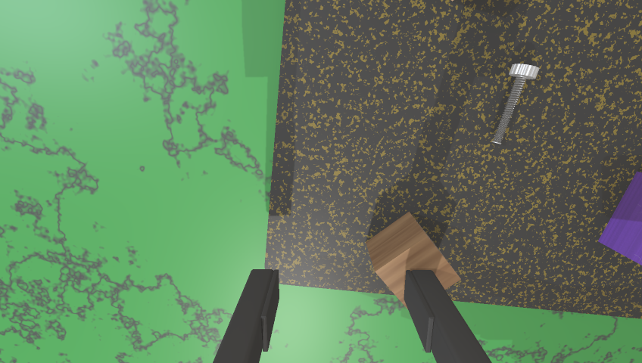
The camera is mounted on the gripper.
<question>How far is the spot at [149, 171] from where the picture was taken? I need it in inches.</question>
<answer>7.0 inches</answer>
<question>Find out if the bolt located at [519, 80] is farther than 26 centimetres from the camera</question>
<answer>nope</answer>
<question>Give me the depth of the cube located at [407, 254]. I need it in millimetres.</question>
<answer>157 millimetres</answer>
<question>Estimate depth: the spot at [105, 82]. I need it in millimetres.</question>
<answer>163 millimetres</answer>
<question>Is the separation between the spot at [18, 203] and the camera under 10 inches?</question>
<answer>yep</answer>
